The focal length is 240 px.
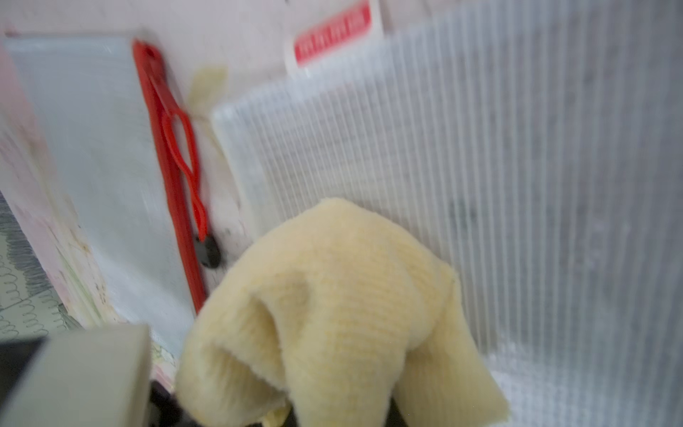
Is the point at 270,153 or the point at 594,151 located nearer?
the point at 594,151

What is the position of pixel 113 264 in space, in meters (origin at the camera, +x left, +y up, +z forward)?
(0.207, -0.046, 0.219)

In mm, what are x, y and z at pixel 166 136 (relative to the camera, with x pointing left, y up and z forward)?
(83, 33, 115)

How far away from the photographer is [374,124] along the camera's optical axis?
0.241 feet

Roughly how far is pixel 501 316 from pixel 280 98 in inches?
3.94

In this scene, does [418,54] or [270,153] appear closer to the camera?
[418,54]

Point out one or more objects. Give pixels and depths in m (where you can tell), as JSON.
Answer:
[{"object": "translucent mesh document bag", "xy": [480, 166]}, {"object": "red zipper", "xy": [173, 177], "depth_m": 0.126}, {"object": "bunched pale yellow cloth", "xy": [333, 295]}]

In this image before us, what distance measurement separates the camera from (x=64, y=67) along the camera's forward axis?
0.14 m

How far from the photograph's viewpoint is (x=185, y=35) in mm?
95

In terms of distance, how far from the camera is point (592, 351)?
0.07 metres

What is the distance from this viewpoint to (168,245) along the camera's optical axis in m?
0.16

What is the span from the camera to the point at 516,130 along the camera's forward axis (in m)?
0.06

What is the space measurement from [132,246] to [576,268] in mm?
254

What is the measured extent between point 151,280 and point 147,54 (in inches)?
6.22

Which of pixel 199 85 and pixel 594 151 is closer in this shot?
pixel 594 151

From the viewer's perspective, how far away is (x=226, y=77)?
9.2 centimetres

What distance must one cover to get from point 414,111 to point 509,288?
0.06 metres

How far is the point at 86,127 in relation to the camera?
0.15 meters
